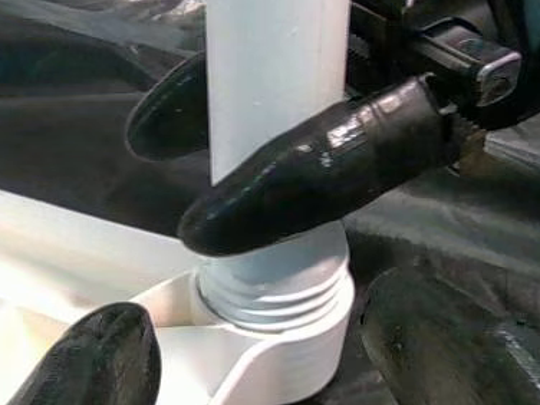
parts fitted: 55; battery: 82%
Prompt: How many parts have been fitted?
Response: 55 parts.

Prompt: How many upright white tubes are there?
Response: One.

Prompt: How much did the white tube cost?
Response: I can't tell the tube's price from a photo.

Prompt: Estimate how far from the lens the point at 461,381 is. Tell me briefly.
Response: Maybe 7.3 centimeters.

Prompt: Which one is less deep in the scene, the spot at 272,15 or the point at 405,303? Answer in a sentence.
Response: It's the point at 405,303.

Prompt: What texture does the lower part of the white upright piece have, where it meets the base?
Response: It has raised rings running around it.

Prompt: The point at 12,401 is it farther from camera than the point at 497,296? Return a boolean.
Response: false

